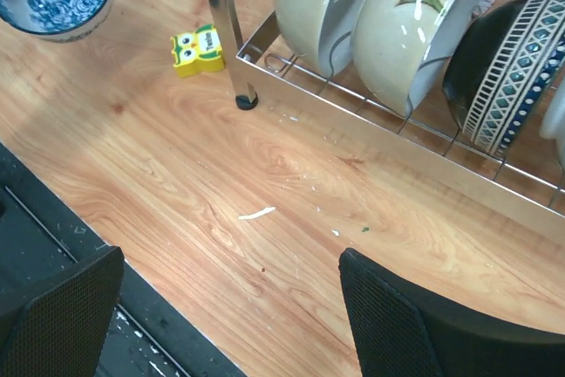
1. How far laterally do the gripper fingers have to travel to be aligned with the glossy glazed ceramic bowl at (316, 22), in centimeters? Tell me briefly.
Best guess: 5.6 centimeters right.
2. Sideways, where's the yellow owl block compared to the fingertips, in centimeters? Answer in a sentence.
It's 5.0 centimeters left.
3. How far is the blue floral bowl at (59, 21) from where the fingertips are, in centimeters? Tell me briefly.
Around 33.8 centimeters, I'd say.
4. How far from the camera would you say the glossy glazed ceramic bowl at (316, 22) is, in centimeters? Tell me briefly.
Somewhere near 26.6 centimeters.
